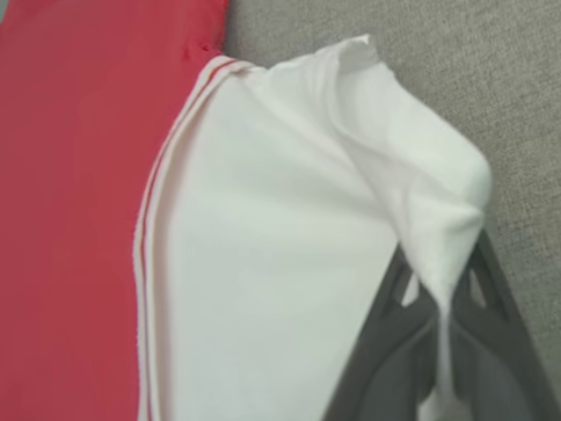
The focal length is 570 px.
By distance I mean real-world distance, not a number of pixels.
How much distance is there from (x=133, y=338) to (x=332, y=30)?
13.0 centimetres

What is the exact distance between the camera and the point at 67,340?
23.8 cm

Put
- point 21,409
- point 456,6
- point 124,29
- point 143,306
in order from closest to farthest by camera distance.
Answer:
point 456,6 → point 143,306 → point 21,409 → point 124,29

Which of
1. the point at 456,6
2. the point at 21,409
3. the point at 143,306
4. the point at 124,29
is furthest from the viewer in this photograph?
the point at 124,29

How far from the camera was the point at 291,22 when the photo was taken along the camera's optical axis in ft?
0.757

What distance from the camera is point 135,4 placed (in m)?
0.307

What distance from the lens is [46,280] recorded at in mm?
260

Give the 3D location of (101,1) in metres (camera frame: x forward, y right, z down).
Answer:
(0.336, -0.096, -0.115)

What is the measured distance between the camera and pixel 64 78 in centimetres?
32.4

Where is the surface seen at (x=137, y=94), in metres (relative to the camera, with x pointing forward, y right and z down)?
(0.265, -0.060, -0.051)

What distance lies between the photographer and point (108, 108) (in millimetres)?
279

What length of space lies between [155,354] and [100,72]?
0.519ft

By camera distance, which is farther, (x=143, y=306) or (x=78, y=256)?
(x=78, y=256)

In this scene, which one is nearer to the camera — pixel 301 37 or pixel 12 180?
pixel 301 37

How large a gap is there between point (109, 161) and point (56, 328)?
2.69 inches

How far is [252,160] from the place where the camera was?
0.191 m

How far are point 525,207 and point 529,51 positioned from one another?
50 mm

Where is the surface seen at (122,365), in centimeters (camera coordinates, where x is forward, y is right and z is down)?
(21.3, -5.2, 5.2)

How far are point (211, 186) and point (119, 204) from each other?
5.7cm

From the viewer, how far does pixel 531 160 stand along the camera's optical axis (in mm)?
146

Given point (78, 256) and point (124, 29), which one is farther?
point (124, 29)

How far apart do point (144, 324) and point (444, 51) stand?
13.5cm

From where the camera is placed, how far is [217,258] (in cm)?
19.4
